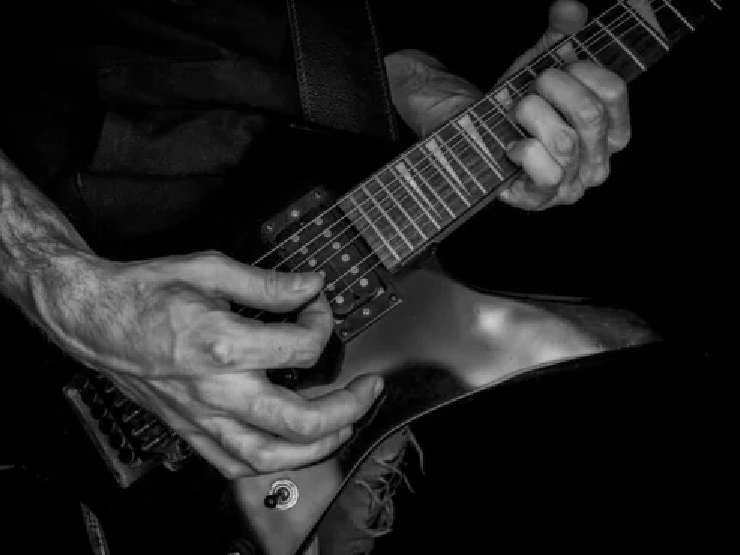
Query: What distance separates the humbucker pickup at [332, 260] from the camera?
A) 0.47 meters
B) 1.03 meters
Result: A
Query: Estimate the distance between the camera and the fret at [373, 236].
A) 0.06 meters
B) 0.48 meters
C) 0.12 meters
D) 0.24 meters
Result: B
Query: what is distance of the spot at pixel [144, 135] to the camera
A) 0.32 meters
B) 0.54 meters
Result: B
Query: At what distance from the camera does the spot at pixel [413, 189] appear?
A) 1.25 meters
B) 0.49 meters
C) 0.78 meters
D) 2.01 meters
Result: B
